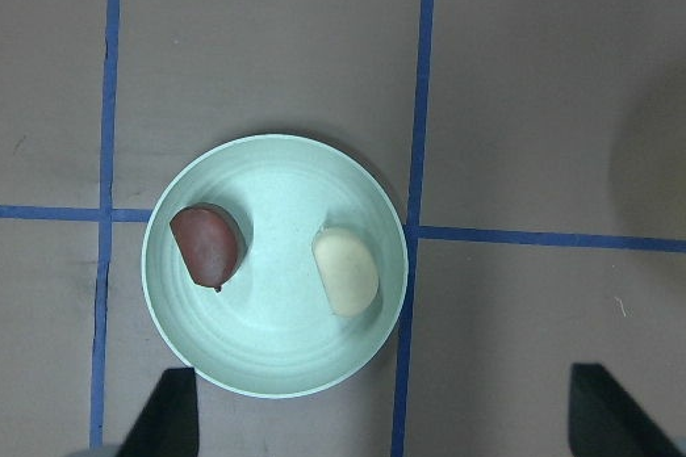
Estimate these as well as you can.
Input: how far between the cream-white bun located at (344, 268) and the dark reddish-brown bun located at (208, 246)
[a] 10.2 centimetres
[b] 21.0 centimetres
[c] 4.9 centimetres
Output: a
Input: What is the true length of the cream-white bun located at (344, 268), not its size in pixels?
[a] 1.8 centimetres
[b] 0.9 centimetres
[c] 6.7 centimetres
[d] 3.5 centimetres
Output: c
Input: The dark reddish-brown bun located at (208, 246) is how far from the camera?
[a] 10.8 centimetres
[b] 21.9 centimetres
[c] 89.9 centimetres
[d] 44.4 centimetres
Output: d
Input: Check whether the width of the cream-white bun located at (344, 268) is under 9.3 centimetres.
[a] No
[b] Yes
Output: b
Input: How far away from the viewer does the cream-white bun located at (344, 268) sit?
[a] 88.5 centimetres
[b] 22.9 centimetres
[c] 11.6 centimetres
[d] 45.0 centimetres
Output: d
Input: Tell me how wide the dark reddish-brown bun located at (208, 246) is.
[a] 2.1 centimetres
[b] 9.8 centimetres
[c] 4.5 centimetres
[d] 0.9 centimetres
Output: c
